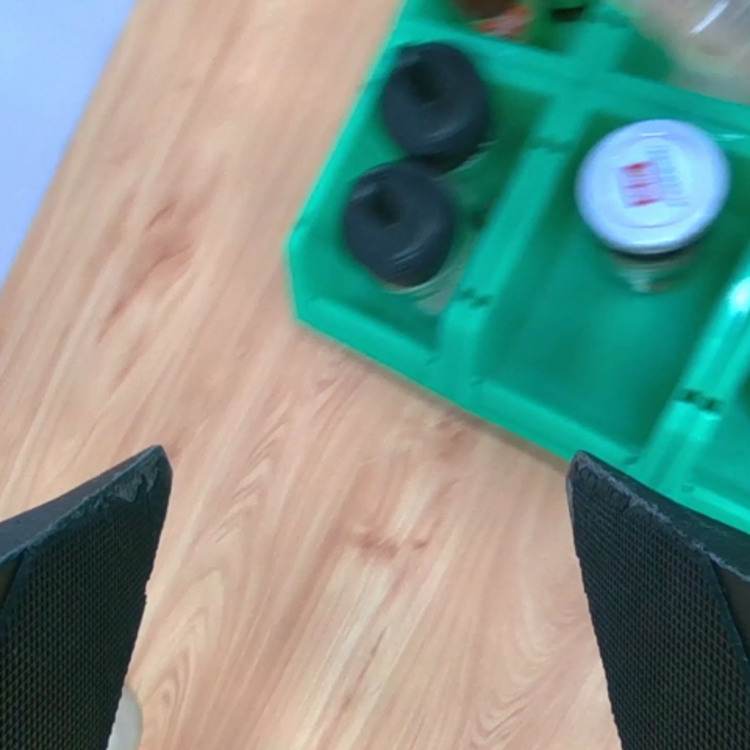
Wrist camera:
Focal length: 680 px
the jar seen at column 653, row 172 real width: 6 cm.
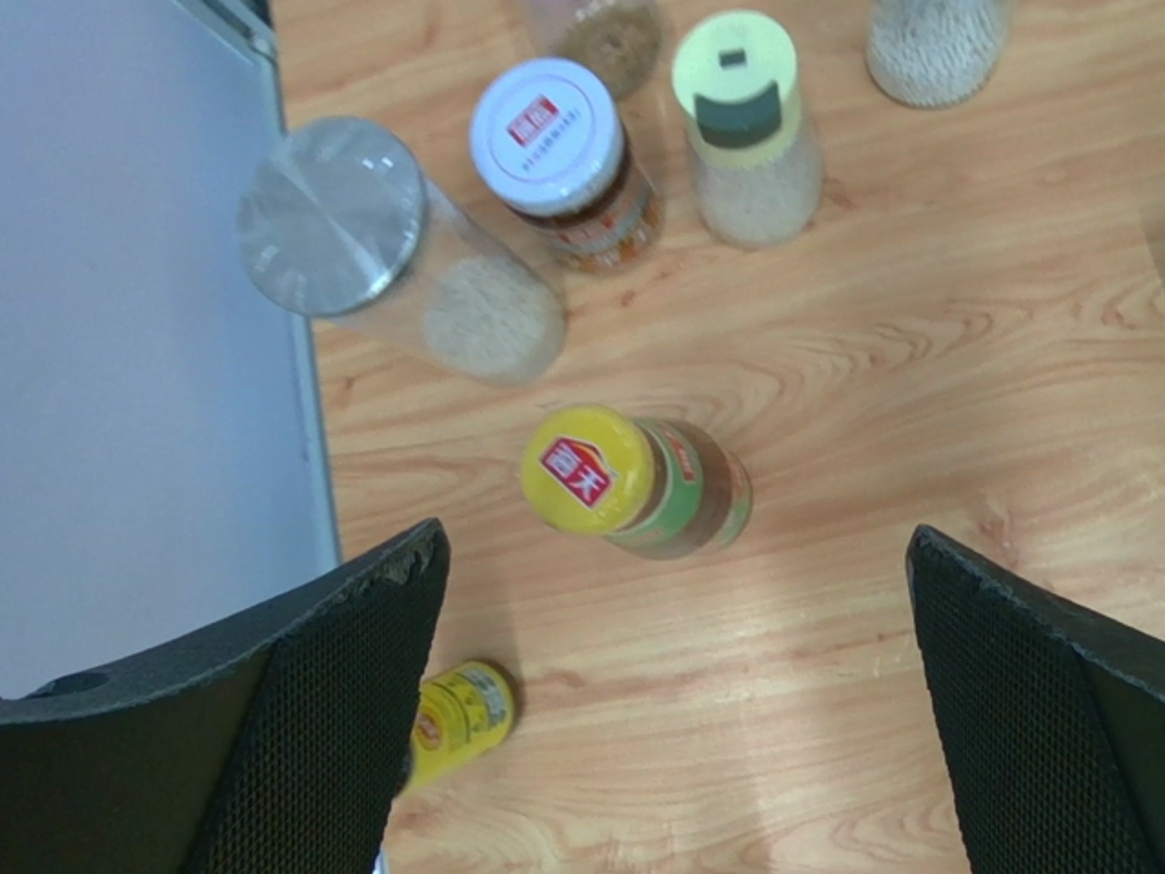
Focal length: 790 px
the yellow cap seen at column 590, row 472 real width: 3 cm.
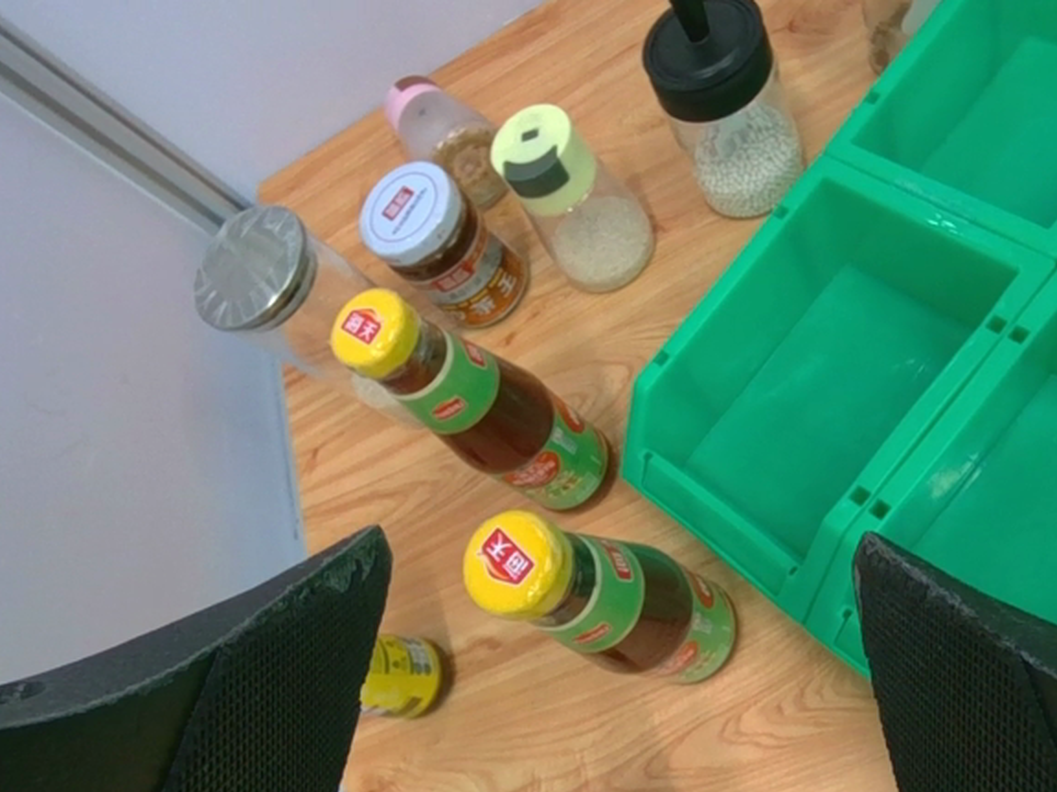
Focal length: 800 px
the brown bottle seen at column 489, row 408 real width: 4 cm.
